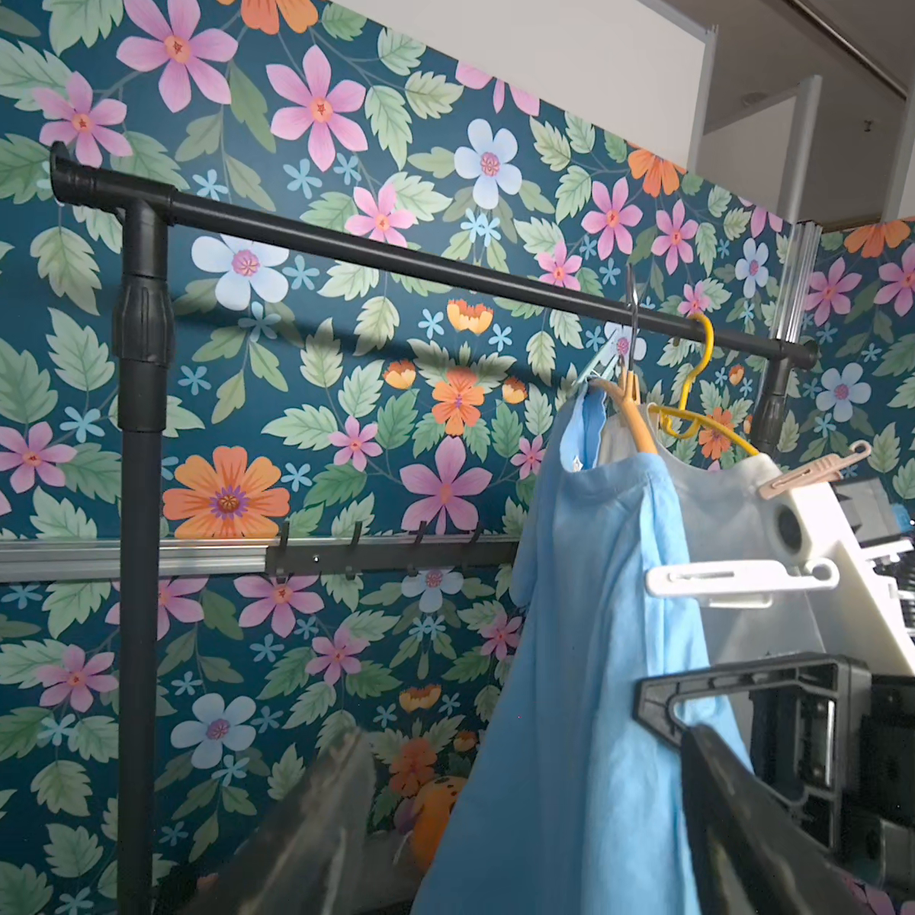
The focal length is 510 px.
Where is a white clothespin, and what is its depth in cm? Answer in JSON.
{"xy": [735, 582], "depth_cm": 22.3}
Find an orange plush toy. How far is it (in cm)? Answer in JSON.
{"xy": [440, 792], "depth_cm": 66.9}
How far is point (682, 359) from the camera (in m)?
0.813
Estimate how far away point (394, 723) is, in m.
0.708
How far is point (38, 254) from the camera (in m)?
0.447
